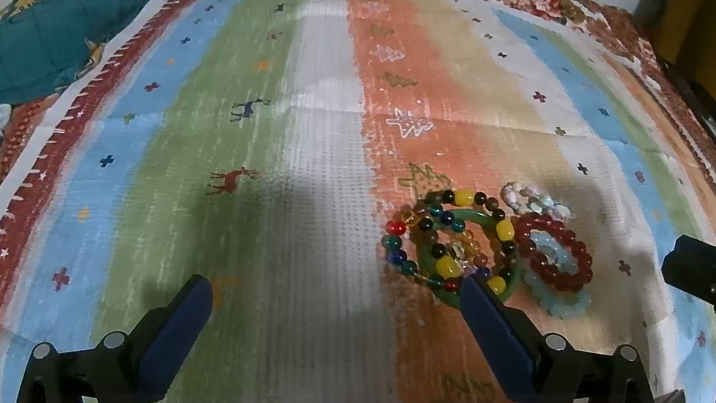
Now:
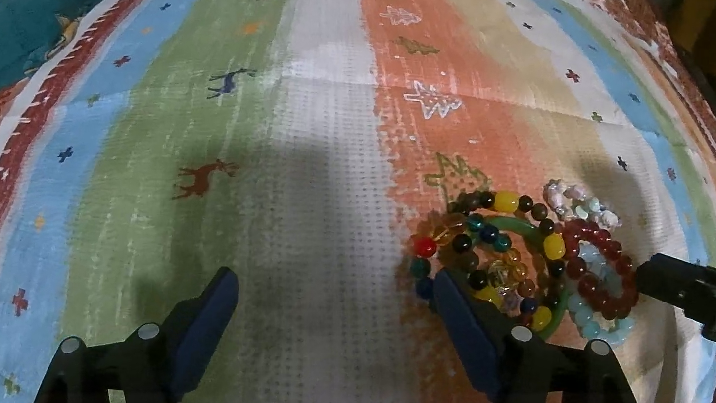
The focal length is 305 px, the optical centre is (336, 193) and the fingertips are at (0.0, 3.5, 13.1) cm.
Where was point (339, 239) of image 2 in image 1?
[334, 223]
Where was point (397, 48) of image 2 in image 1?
[382, 82]
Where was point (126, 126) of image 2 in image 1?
[163, 140]
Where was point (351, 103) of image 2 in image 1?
[343, 126]
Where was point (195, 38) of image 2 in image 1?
[216, 72]
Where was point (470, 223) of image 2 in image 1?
[431, 209]
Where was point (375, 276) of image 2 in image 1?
[360, 249]
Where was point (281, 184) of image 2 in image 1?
[291, 185]
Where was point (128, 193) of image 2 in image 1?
[169, 191]
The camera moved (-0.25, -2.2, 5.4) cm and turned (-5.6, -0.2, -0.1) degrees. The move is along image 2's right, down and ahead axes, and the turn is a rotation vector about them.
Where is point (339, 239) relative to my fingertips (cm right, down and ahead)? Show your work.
Match in image 1: (334, 223)
Lens distortion: small
Without the rotation = (334, 223) rotated by (5.6, 0.2, 0.1) degrees = (335, 193)
Parallax in y = 193 − 239 = -46 px
Pixels from centre = 193 − 193 = 0 px
Depth = (focal length × move down − pixels from centre × move ahead) ÷ parallax = (305 × (-2.2) − 0 × 5.4) ÷ (-46) = (-671 − 0) ÷ (-46) = -671 ÷ (-46) = 14.6 cm
Right of the camera = (x − centre x) × depth ÷ focal length = (339 − 336) × 14.6 ÷ 305 = 0.1 cm
Down from the camera = (y − centre y) × depth ÷ focal length = (239 − 193) × 14.6 ÷ 305 = 2.2 cm
Offset = (right, down, depth) − fingertips = (0.1, 2.2, 14.6) − (0.0, 3.5, 13.1) = (0.1, -1.3, 1.5) cm
Would the fingertips close on that exact spot? no
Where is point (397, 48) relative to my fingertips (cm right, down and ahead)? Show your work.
Match in image 1: (382, 82)
Lens distortion: too large to triangulate
Depth by eye ≈ 23.0 cm
Right of the camera ≈ 5.1 cm
Down from the camera ≈ -12.1 cm
Offset = (right, down, depth) − fingertips = (5.1, -12.1, 23.0) − (0.0, 3.5, 13.1) = (5.1, -15.6, 9.9) cm
Would the fingertips close on that exact spot? no
